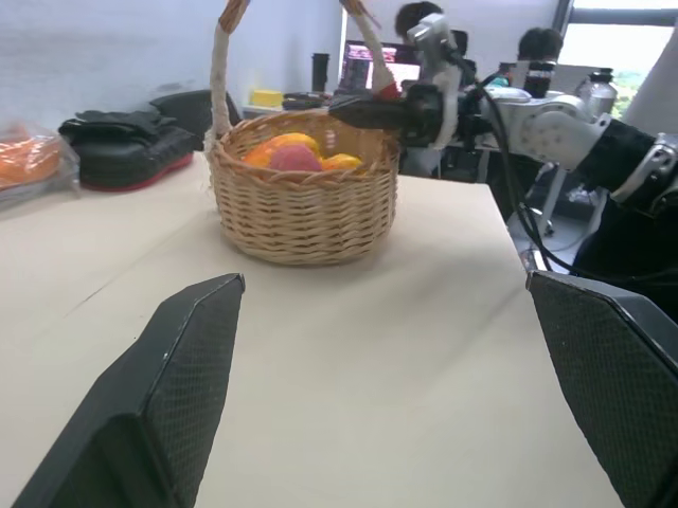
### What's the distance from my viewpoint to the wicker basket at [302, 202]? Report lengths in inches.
14.1 inches

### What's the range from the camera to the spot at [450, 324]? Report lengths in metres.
0.344 metres

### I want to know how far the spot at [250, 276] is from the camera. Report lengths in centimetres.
37.4 centimetres

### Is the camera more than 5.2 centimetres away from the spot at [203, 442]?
yep

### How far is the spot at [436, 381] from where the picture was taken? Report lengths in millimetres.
284 millimetres

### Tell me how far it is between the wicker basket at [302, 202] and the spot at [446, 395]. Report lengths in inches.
7.5 inches

